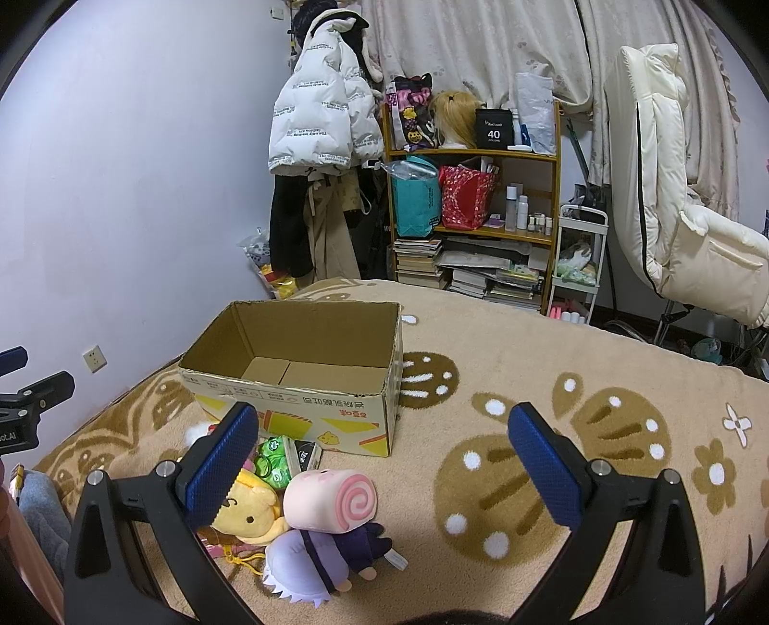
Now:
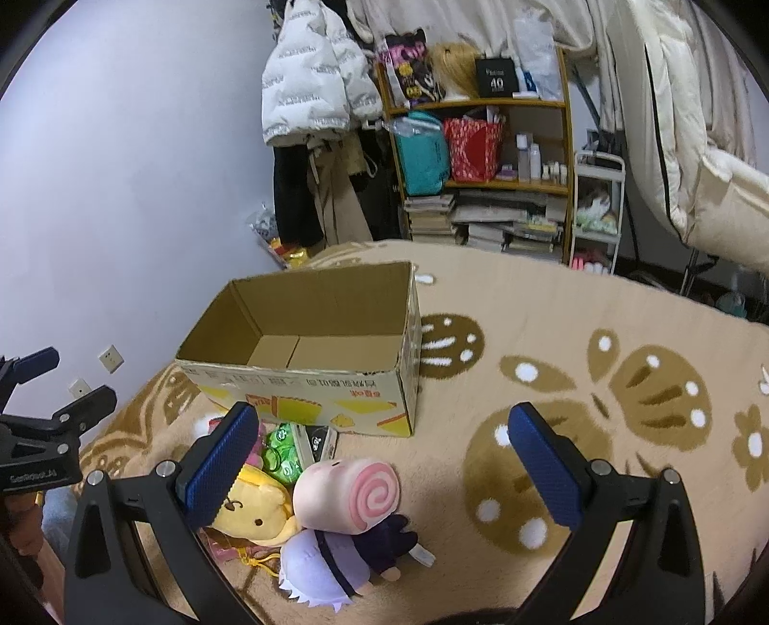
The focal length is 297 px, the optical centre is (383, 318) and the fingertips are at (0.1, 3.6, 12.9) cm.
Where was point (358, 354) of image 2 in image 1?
[349, 379]
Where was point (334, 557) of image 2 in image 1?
[318, 554]
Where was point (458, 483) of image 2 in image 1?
[429, 500]
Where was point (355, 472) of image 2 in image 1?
[341, 480]
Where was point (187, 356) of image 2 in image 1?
[189, 366]
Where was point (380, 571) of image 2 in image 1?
[358, 570]
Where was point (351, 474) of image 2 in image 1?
[337, 481]
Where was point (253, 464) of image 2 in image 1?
[247, 468]
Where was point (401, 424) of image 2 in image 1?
[380, 444]
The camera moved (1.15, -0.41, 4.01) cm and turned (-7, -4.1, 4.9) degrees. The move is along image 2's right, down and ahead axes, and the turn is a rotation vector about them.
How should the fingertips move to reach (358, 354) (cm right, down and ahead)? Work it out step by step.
In image 1: (349, 379)
Lens distortion: too large to triangulate
Depth: about 36.8 cm
Right of the camera = (x - centre x) * depth / focal length = (358 - 383) * 36.8 / 297 = -3.1 cm
Down from the camera = (y - centre y) * depth / focal length = (354 - 318) * 36.8 / 297 = 4.5 cm
From the fingertips = (right, down, depth) - fingertips = (-3.1, 4.5, 36.8) - (0.1, 3.6, 12.9) = (-3.2, 0.9, 23.9) cm
If I closed now, would that point be between the fingertips? no
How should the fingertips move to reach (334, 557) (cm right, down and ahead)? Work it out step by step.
In image 1: (318, 554)
Lens distortion: significant, but it mostly cancels in the depth
Without the rotation = (318, 554) rotated by (7, 4.1, -4.9) degrees = (361, 501)
Shift in y = 501 - 557 = -56 px
Pixels from centre = 501 - 318 = 183 px
Depth = (focal length * move down - pixels from centre * move ahead) / shift = (297 * (-0.41) - 183 * 4.01) / (-56) = (-121.77 - 733.83) / (-56) = -855.6 / (-56) = 15.3 cm
Right of the camera: about -3.4 cm
Down from the camera: about 16.4 cm
From the fingertips = (right, down, depth) - fingertips = (-3.4, 16.4, 15.3) - (0.1, 3.6, 12.9) = (-3.5, 12.8, 2.4) cm
If I closed now, would that point be between the fingertips? no
